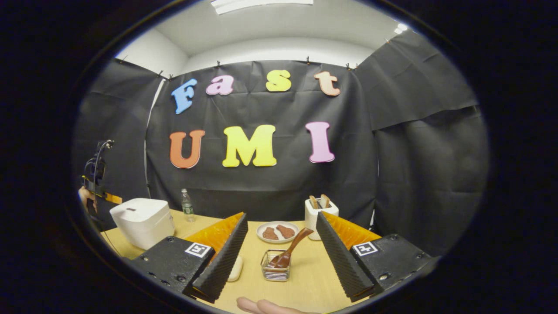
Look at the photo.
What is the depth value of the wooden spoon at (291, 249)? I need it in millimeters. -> 309
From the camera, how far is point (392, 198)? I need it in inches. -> 25.7
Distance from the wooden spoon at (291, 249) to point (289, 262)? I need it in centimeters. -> 4.7
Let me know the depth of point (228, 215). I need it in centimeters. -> 82.0
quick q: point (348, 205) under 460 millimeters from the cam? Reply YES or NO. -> NO.
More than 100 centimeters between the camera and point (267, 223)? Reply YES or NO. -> NO.
